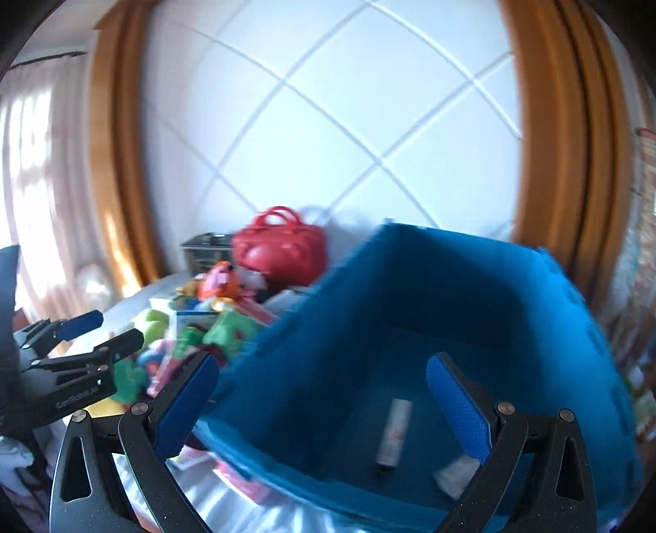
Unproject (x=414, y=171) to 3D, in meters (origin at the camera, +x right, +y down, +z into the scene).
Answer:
(0.272, -0.326, 0.676)

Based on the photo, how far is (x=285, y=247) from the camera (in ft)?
2.39

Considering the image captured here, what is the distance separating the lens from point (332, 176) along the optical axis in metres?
0.75

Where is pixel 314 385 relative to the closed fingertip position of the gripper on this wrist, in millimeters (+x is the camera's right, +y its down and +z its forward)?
(-13, 100, 183)

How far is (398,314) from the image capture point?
0.66 m

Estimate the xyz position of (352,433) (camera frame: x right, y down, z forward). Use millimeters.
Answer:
(54, 286, 407)

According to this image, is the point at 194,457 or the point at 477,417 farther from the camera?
the point at 194,457

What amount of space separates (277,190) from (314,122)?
0.26m

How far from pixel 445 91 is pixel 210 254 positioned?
966 millimetres

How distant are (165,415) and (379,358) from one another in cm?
56.8

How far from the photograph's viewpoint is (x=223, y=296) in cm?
62.7

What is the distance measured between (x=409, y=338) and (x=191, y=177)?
98.9cm

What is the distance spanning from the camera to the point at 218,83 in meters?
0.66

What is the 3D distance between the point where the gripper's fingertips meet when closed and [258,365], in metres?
0.11

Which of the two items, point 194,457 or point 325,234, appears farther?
point 325,234

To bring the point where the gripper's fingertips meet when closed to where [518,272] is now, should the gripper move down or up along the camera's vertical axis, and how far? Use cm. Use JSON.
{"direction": "up", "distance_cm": 5.5}

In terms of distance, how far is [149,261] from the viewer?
1013 mm

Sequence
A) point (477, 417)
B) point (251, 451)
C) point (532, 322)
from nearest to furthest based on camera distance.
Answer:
point (477, 417) < point (251, 451) < point (532, 322)

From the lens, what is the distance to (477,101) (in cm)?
50.4

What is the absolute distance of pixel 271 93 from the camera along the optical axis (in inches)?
25.83

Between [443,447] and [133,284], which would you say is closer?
[443,447]

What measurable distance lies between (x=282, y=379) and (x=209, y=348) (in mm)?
277

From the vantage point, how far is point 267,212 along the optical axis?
753 mm

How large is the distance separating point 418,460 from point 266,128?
0.98 m

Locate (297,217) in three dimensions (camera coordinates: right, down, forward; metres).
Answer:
(-0.083, -0.200, 0.780)

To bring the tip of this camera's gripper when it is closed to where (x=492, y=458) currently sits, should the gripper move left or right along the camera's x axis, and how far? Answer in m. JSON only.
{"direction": "right", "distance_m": 0.044}

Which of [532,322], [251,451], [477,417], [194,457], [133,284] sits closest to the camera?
[477,417]
